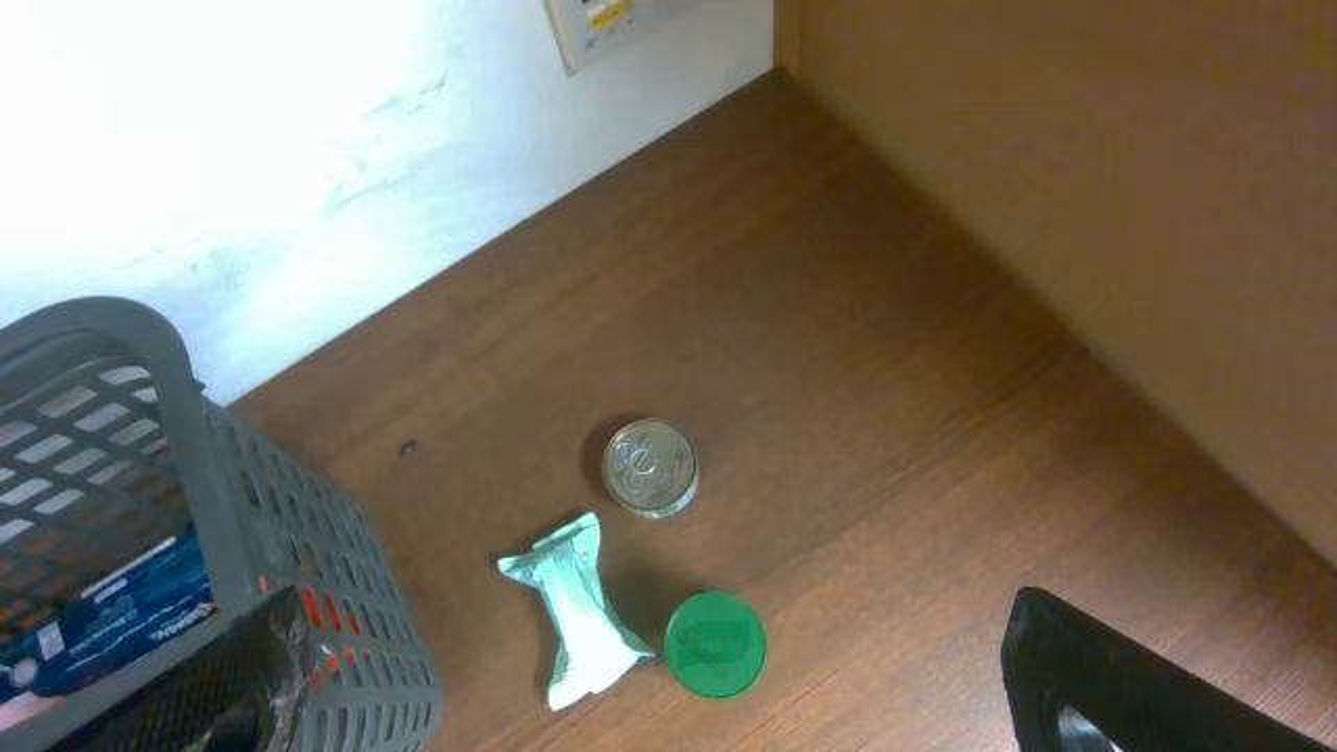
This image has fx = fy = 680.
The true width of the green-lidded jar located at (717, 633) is 0.064 meters.
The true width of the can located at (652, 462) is 0.077 meters.
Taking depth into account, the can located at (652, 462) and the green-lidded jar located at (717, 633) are 0.148 meters apart.
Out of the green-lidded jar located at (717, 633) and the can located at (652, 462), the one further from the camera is the can.
